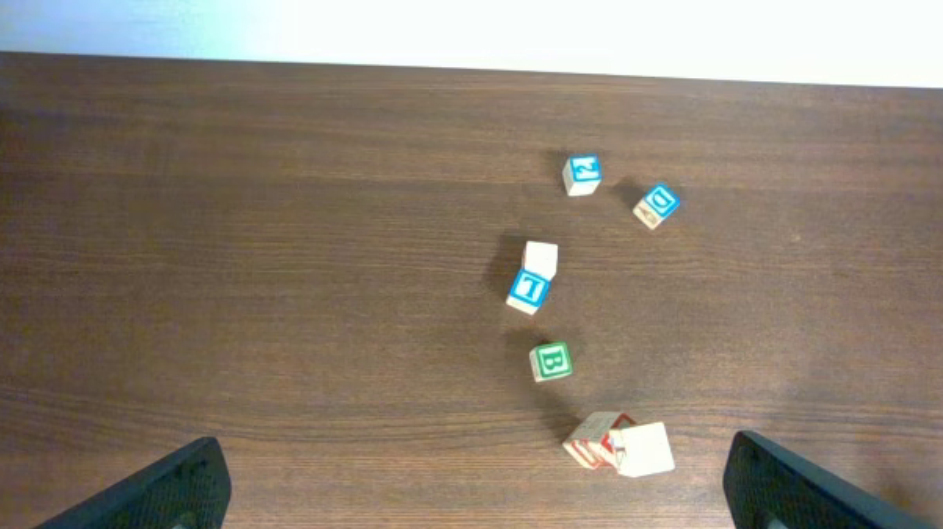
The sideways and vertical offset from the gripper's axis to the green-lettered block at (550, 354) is 64 millimeters right and 195 millimeters down.
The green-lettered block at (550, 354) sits 384 millimeters from the gripper's fingertips.
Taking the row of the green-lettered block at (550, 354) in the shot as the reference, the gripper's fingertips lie below it.
